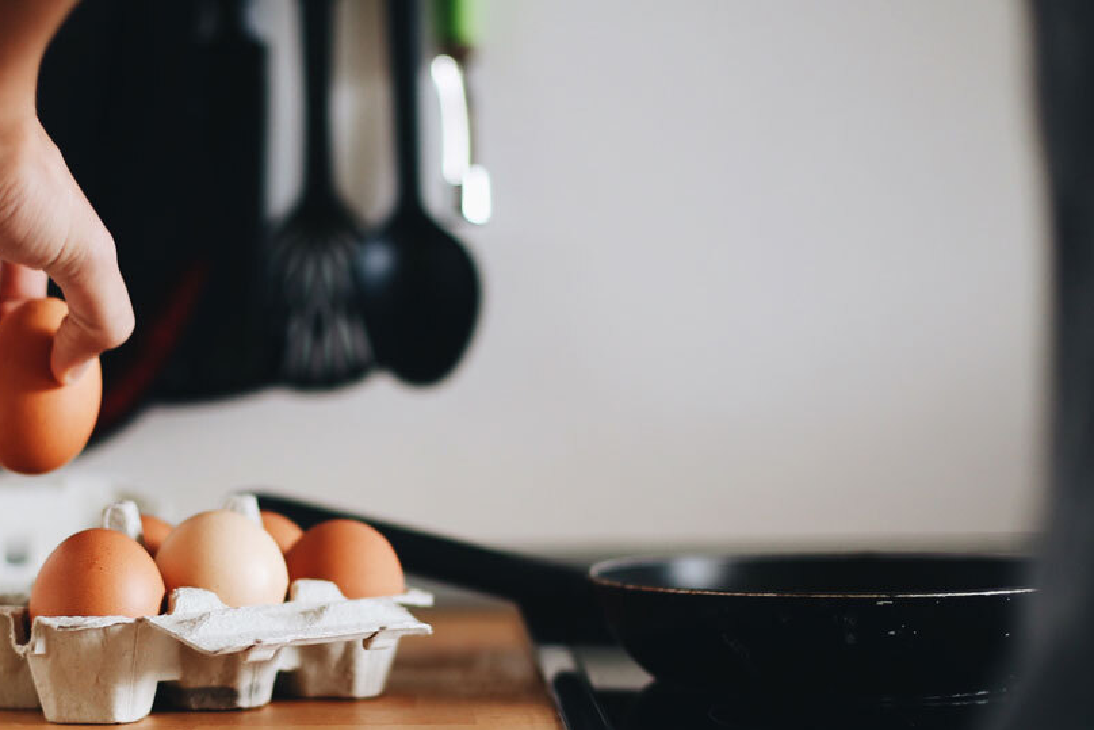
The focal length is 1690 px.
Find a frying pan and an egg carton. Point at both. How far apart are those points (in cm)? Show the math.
Frying pan: at (757, 616), depth: about 54.4 cm
Egg carton: at (81, 650), depth: about 55.5 cm
Difference across the image: about 22.0 cm
Depth difference = 55.5 - 54.4 = 1.1 cm
Total distance = sqrt(difference across the image^2 + depth difference^2) = sqrt(22.0^2 + 1.1^2) = 22.0 cm
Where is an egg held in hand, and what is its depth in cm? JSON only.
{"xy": [31, 393], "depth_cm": 58.3}
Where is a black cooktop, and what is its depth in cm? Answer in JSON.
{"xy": [742, 729], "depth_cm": 54.5}
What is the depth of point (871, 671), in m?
0.544
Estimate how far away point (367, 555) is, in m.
0.625
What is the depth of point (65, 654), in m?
0.555
